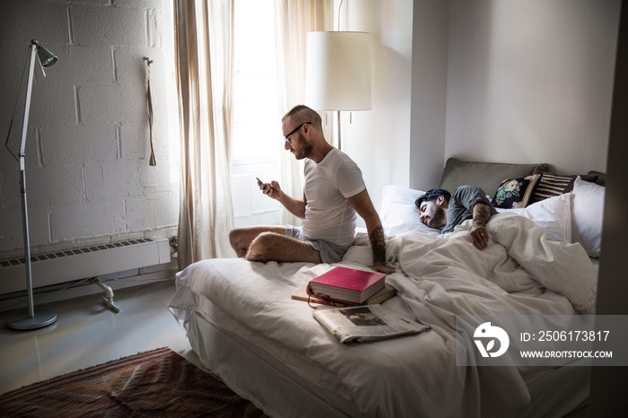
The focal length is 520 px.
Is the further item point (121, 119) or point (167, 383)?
point (121, 119)

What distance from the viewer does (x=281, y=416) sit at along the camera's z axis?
75.3 inches

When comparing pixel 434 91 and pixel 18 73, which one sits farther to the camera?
pixel 434 91

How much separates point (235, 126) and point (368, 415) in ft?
9.14

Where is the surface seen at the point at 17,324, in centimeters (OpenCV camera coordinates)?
(-162, 63, 286)

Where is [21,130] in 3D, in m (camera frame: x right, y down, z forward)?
(-1.68, -0.45, 2.99)

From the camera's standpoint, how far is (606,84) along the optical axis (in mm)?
2822

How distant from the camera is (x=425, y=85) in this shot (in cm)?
359

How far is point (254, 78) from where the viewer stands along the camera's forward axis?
394cm

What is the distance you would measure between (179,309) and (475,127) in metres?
2.27

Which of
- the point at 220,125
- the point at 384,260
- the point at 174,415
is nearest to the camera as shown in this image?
the point at 174,415

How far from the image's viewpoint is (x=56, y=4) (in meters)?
3.05

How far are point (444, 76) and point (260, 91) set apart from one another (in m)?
1.37

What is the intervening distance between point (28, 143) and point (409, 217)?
2278mm

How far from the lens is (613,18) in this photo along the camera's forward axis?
2.77 m

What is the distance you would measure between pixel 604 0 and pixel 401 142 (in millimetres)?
1428

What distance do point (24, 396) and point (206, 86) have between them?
83.6 inches

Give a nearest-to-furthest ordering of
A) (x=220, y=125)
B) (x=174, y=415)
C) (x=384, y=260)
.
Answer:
(x=174, y=415), (x=384, y=260), (x=220, y=125)

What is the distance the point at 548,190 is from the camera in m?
2.86

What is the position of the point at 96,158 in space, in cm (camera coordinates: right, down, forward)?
(-137, -32, 329)

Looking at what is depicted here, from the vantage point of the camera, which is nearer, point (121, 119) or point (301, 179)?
point (121, 119)

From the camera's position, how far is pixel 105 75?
3.26 meters

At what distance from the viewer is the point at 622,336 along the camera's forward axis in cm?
63
